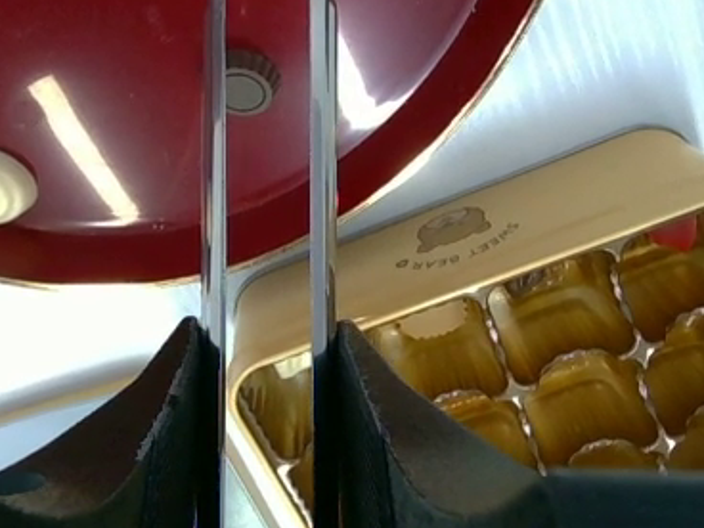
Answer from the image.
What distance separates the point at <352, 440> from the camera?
Its depth is about 9 cm.

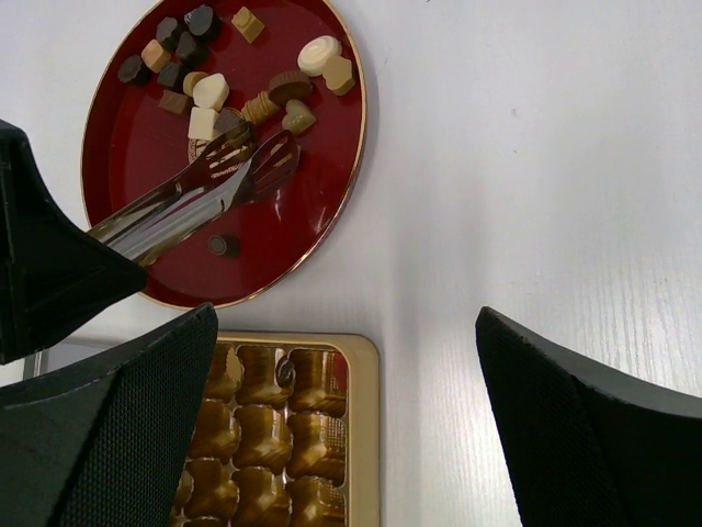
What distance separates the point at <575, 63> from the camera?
Its depth is about 29 cm.

